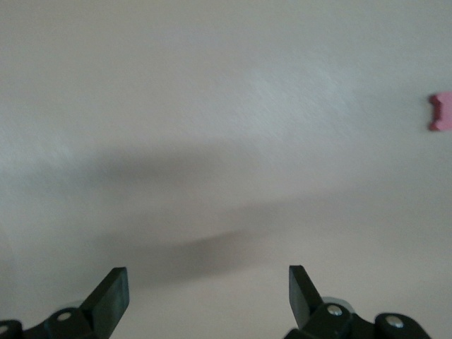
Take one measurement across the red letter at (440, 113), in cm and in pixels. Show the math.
Actual size ≈ 3.3 cm
Endpoints: (440, 92), (440, 131)
Size in the image = 131 - 92 = 39 px
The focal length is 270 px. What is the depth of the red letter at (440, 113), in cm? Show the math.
Distance = focal length · actual size / size in the image = 270 · 3.3 / 39 = 22.8 cm
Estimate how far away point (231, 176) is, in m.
0.232
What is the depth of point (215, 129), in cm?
22.7
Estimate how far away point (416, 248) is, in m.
0.249
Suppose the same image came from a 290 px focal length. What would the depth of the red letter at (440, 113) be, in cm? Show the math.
Distance = focal length · actual size / size in the image = 290 · 3.3 / 39 = 24.5 cm
